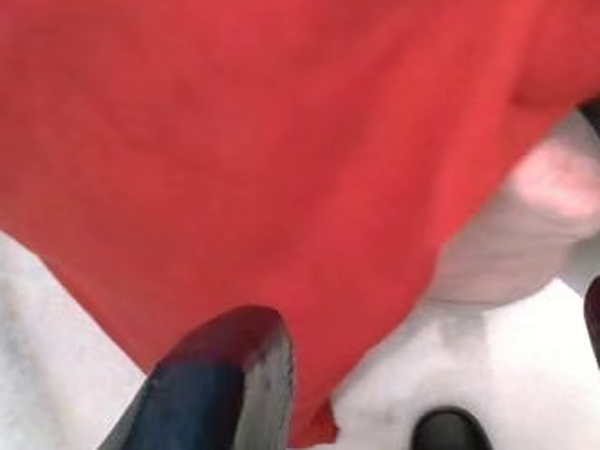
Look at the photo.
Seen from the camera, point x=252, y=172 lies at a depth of 276 millimetres.
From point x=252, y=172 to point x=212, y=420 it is 215 millimetres.
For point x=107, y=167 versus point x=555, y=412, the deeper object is point x=555, y=412.
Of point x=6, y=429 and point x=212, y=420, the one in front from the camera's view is point x=212, y=420.
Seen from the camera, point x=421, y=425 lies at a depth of 596 millimetres.
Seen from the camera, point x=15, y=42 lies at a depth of 303 millimetres.
